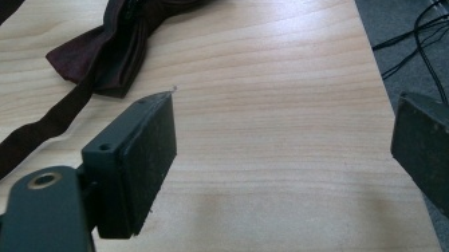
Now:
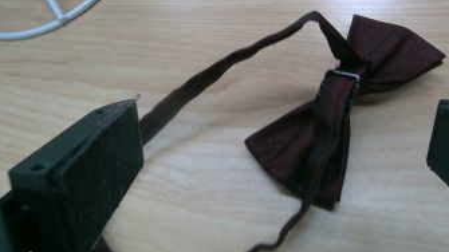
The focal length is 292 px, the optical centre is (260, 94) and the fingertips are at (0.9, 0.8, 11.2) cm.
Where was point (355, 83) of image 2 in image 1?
out of view
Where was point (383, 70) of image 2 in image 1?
out of view
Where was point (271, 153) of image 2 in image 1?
[69, 63]
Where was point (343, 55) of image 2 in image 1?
out of view
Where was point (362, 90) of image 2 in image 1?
[162, 6]
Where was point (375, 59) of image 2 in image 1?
out of view
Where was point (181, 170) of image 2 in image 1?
out of view
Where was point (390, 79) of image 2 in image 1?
out of view
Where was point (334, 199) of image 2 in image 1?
[123, 90]
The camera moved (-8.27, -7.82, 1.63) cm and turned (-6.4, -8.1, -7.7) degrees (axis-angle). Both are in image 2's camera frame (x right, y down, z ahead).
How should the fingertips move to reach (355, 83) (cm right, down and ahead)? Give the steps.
In image 1: out of view, so can't triangulate
Depth ≈ 14.4 cm
Right of the camera = (x − centre x) × depth ÷ focal length = (355 − 260) × 14.4 ÷ 292 = 4.7 cm
Down from the camera = (y − centre y) × depth ÷ focal length = (83 − 94) × 14.4 ÷ 292 = -0.5 cm
From the fingertips = (right, down, depth) − fingertips = (4.7, -0.5, 14.4) − (0.9, 0.8, 11.2) = (3.8, -1.3, 3.2) cm
Would the fingertips close on that exact spot? no
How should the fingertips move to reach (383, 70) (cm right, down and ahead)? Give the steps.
In image 1: out of view, so can't triangulate
Depth ≈ 16.8 cm
Right of the camera = (x − centre x) × depth ÷ focal length = (383 − 260) × 16.8 ÷ 292 = 7.1 cm
Down from the camera = (y − centre y) × depth ÷ focal length = (70 − 94) × 16.8 ÷ 292 = -1.4 cm
From the fingertips = (right, down, depth) − fingertips = (7.1, -1.4, 16.8) − (0.9, 0.8, 11.2) = (6.2, -2.2, 5.6) cm
Would the fingertips close on that exact spot? no
